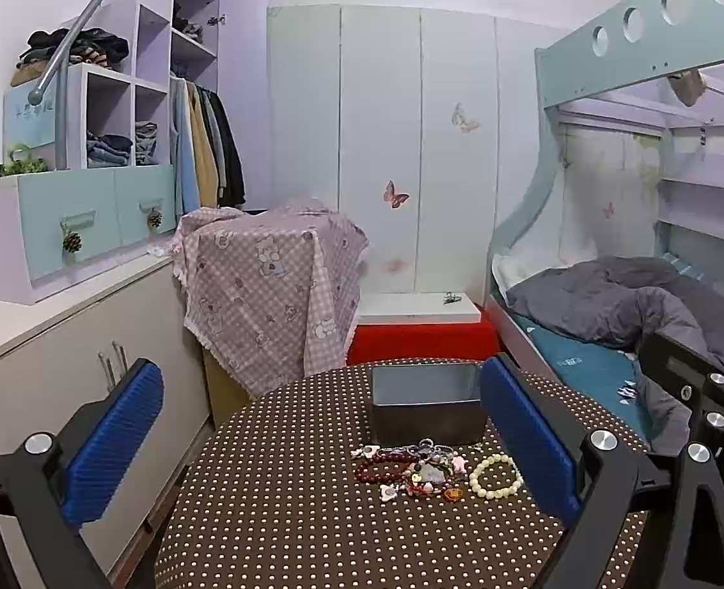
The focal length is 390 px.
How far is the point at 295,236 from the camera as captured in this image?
47.04 inches

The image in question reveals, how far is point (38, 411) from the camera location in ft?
1.807

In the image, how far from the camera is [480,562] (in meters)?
0.287

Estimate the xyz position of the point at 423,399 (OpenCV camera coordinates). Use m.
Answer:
(0.087, 0.148, 0.540)

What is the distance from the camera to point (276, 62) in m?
1.653

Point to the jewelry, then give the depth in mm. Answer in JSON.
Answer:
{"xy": [422, 471], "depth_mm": 409}

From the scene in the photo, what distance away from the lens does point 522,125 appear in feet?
5.738

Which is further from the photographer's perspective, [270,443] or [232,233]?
[232,233]

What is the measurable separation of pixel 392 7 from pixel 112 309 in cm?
180.6

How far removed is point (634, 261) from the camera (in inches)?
62.19

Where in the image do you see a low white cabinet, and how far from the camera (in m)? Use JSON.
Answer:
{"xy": [0, 365], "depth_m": 0.463}

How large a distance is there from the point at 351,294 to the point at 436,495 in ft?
4.398

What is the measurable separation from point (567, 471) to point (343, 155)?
1.882 m

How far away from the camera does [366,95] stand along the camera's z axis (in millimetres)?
1717

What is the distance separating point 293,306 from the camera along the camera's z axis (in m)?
1.239

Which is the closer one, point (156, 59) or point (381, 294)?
point (156, 59)

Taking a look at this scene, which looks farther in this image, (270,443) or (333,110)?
(333,110)

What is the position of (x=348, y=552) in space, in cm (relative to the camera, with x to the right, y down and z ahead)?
(-0.5, 23.7, 30.7)

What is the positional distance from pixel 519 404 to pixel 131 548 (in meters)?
1.233
